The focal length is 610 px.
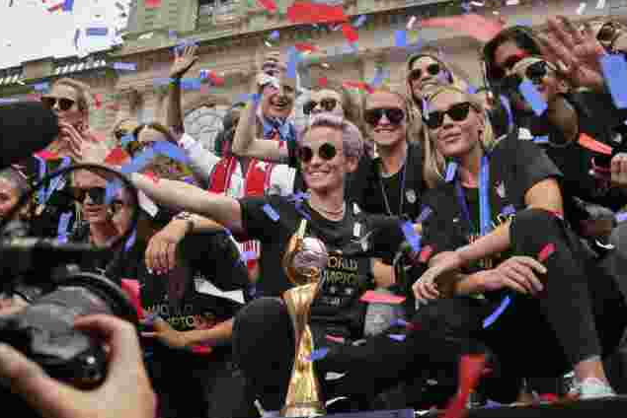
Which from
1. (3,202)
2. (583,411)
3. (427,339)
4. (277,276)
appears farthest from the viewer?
(3,202)

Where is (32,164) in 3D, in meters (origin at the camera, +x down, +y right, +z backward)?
(-0.35, -2.19, -4.93)

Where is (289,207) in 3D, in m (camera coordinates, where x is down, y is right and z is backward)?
(-0.01, -0.13, -3.41)

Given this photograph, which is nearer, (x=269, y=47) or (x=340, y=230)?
(x=340, y=230)

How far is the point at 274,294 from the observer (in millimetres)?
3246

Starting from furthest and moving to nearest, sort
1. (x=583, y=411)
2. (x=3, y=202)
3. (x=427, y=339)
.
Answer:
(x=3, y=202)
(x=427, y=339)
(x=583, y=411)

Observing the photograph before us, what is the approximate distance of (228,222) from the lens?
3.26 metres

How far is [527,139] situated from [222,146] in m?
3.50

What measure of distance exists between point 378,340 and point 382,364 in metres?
0.11

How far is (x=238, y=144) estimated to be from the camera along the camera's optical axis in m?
4.87

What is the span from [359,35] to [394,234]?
1688 cm

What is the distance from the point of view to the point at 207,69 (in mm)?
20154

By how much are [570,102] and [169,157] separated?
2840 mm

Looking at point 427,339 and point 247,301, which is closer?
point 427,339

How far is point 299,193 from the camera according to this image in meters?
3.99

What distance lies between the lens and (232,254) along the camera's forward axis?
3720 mm

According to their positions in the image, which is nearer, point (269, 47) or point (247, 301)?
point (247, 301)

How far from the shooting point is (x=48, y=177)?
1.22 meters

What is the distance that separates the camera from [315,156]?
3.49 m

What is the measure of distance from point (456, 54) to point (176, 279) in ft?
53.9

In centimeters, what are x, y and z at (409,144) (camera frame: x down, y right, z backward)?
(-47, 70, -438)

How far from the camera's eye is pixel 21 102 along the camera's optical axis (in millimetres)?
1255

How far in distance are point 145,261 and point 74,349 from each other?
260 cm
